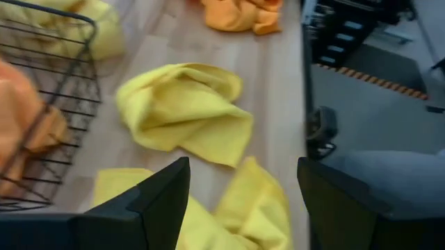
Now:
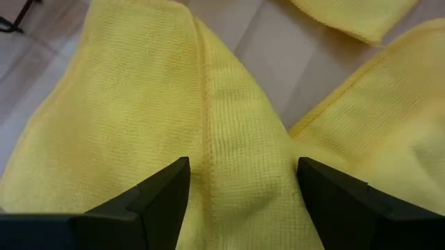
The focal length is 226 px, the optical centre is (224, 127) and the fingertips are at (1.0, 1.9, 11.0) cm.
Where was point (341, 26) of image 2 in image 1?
[220, 162]
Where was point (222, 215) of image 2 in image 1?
out of view
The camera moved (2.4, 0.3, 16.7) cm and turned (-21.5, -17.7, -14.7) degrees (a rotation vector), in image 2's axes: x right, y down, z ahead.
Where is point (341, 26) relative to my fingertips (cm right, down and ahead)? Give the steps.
In image 1: (220, 162)
Lens distortion: small
With the camera's turn undone = (220, 162) rotated by (21.5, 17.7, 14.7) degrees = (294, 83)
Parallax in y = 83 - 26 = 57 px
Pixels from centre = 83 - 127 = -44 px
Depth = (focal length × move down - pixels from centre × move ahead) / parallax = (226 × 0.3 - (-44) × 16.7) / 57 = (67.8 - (-734.8)) / 57 = 802.6 / 57 = 14.1 cm
Right of the camera = (x - centre x) × depth / focal length = (341 - 224) × 14.1 / 226 = 7.3 cm
Down from the camera = (y - centre y) × depth / focal length = (26 - 127) × 14.1 / 226 = -6.3 cm
Offset = (right, down, depth) - fingertips = (7.3, -6.3, 14.1) - (1.0, 1.9, 11.0) = (6.3, -8.2, 3.1) cm
Would closing now pinch that exact spot? no
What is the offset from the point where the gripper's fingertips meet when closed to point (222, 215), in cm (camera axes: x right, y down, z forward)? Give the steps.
In image 1: out of view, so can't triangulate
Depth by eye ≈ 10.1 cm
Right of the camera = (x - centre x) × depth / focal length = (222 - 224) × 10.1 / 226 = -0.1 cm
Down from the camera = (y - centre y) × depth / focal length = (215 - 127) × 10.1 / 226 = 3.9 cm
Offset = (right, down, depth) - fingertips = (-0.1, 3.9, 10.1) - (1.0, 1.9, 11.0) = (-1.1, 2.0, -0.9) cm
Would closing now pinch that exact spot? maybe
